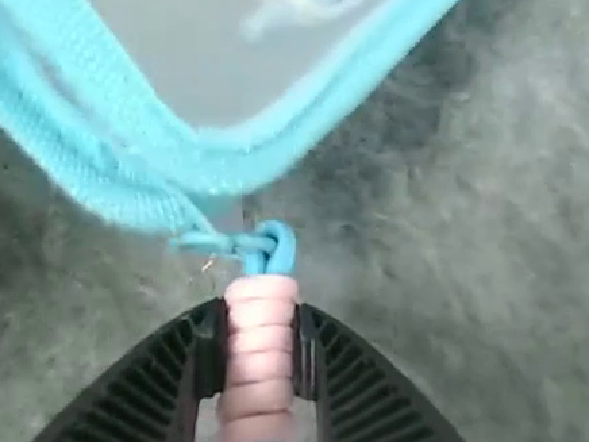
Checking: how far is the surface at <527, 254> from my camera right now?
Answer:
7.5 in, roughly.
Give me the difference in range between the surface at <31, 422> and the surface at <246, 353>, the first being farther.
Answer:
Close to 1.7 in.
Which is nearer to the camera, would you say: the surface at <168, 266> or the surface at <83, 169>?
Answer:
It's the surface at <83, 169>.
How far into the scene is the surface at <507, 145>, counting from the camera?
Answer:
It's 7.7 in away.
Say the depth of the surface at <507, 411>.
Answer:
About 7.2 in from the camera.
What distance is there between the surface at <83, 169> and the surface at <31, 422>?
Answer:
Best guess: 3.6 in.
